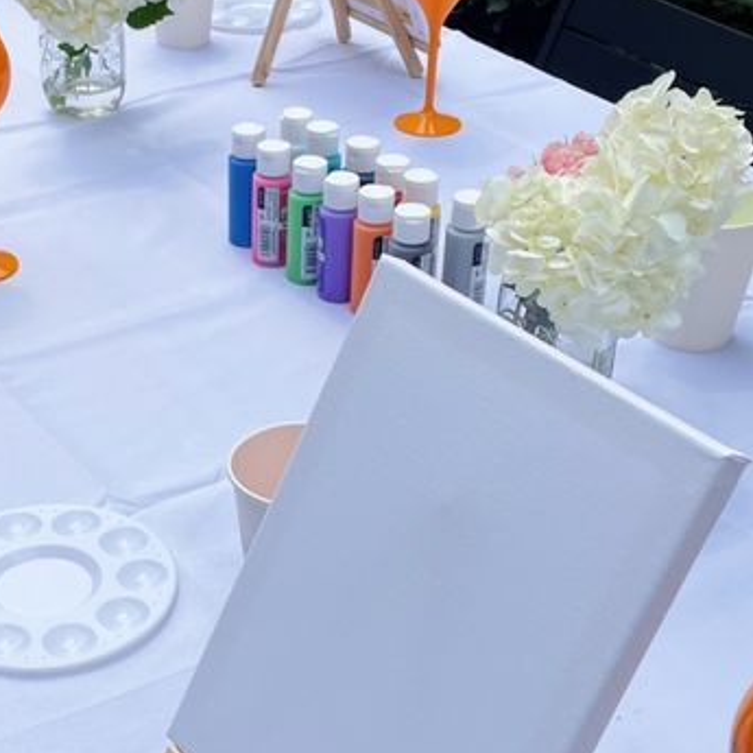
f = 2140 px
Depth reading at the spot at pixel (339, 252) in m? Around 1.53 metres.
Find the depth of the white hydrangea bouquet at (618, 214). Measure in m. The white hydrangea bouquet at (618, 214) sits about 1.23 metres away.
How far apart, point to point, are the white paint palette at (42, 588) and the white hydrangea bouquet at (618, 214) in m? approx 0.40 metres
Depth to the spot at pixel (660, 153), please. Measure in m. The depth is 1.24 metres.
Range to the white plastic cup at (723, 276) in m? Depth: 1.48 metres.
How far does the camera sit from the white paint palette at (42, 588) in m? 1.27 metres, roughly.
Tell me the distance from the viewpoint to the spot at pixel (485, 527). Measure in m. I'd estimate 0.97 metres.
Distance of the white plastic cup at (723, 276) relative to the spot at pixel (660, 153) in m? Estimated: 0.26 metres.
